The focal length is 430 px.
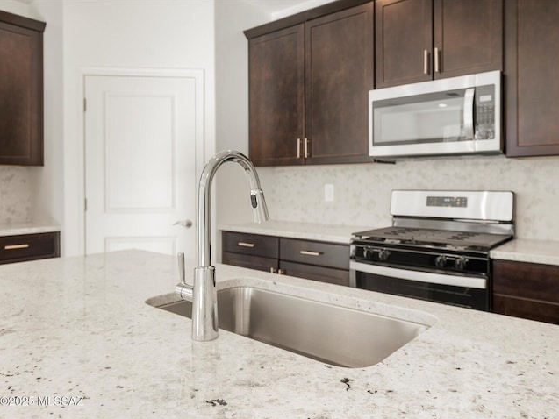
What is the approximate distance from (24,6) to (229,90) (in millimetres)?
1778

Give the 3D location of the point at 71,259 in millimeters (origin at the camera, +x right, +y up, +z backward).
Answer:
(-849, -202, -1767)

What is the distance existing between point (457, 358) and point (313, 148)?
2421 mm

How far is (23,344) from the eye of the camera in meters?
0.84

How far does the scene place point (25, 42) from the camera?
325 cm

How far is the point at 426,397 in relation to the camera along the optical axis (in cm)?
62

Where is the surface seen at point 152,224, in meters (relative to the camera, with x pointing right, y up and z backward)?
(-0.97, -0.12, -3.31)

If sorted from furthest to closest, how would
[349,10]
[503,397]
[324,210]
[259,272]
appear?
[324,210], [349,10], [259,272], [503,397]

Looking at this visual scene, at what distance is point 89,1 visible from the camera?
3174 mm

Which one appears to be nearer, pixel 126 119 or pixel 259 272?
pixel 259 272

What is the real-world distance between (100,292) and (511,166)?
2.32m

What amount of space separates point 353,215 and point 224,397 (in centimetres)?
270

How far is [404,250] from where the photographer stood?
7.49ft

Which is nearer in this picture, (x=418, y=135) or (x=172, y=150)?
(x=418, y=135)

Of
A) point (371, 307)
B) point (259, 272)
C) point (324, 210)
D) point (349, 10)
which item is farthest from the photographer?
point (324, 210)

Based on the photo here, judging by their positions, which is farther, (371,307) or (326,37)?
(326,37)

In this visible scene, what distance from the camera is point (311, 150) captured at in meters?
3.09

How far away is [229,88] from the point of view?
11.1ft

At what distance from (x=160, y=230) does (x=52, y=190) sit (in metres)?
0.89

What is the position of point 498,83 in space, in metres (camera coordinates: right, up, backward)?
(1.12, 0.64, -2.22)

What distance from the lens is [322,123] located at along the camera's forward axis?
3.01 metres

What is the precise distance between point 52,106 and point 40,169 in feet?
1.72

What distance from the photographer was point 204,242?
849 mm
